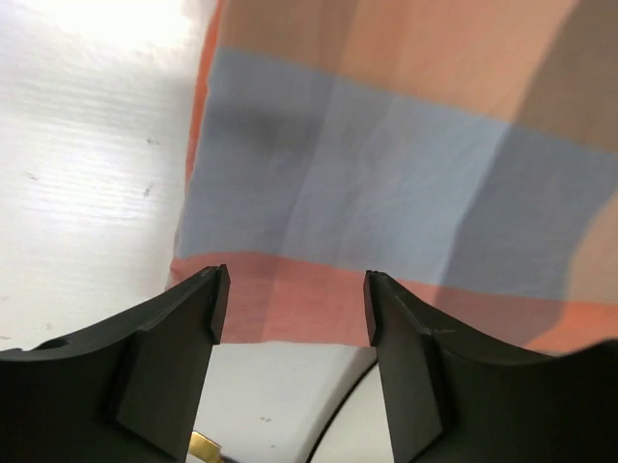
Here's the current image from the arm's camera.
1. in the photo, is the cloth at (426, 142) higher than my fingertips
yes
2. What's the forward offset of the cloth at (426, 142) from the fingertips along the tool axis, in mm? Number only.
78
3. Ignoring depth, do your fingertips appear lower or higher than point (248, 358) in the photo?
higher
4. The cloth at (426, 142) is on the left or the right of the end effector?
right
